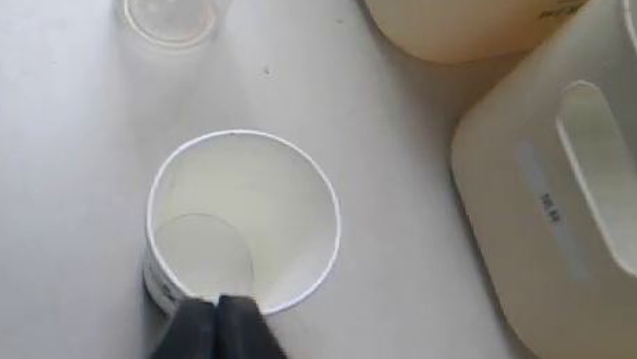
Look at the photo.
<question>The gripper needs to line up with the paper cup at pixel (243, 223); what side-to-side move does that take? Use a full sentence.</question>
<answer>The lateral offset of the paper cup at pixel (243, 223) from the gripper fingertips is 0.013 meters to the right.</answer>
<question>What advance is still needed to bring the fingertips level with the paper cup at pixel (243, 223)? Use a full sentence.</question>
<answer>Counting only the direction the gripper points, the paper cup at pixel (243, 223) is ahead of the jaw tips by 0.195 meters.</answer>
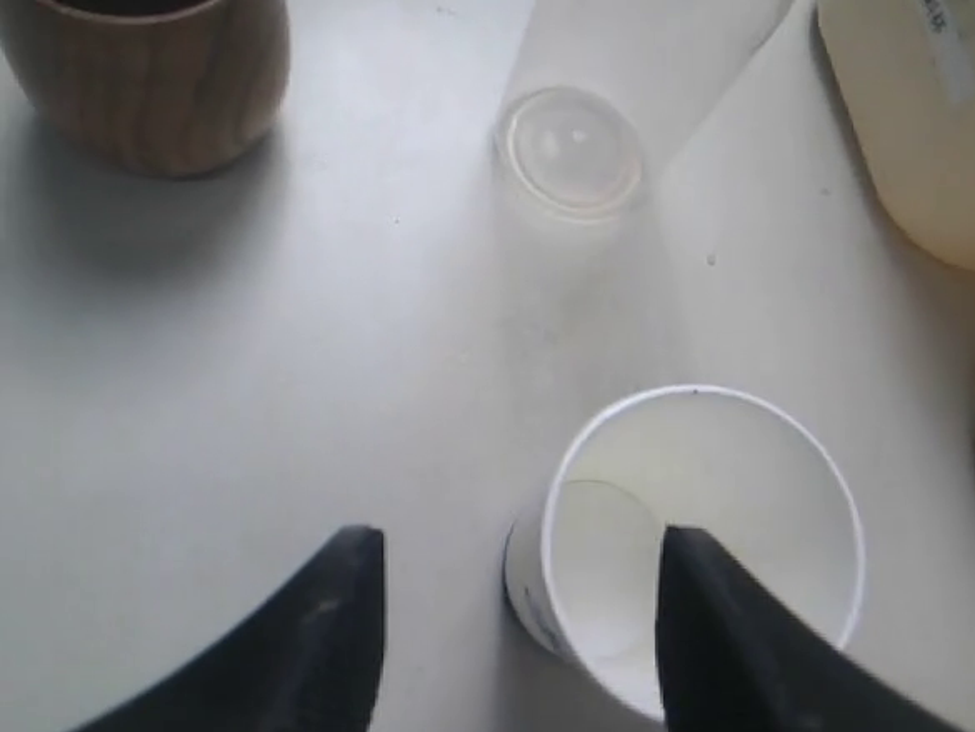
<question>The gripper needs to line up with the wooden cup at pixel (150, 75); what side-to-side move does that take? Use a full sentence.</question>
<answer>The lateral offset of the wooden cup at pixel (150, 75) from the gripper fingertips is 0.092 meters to the left.</answer>
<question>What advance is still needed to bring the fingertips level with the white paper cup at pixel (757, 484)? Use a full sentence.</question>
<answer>Counting only the direction the gripper points, the white paper cup at pixel (757, 484) is ahead of the jaw tips by 0.082 meters.</answer>
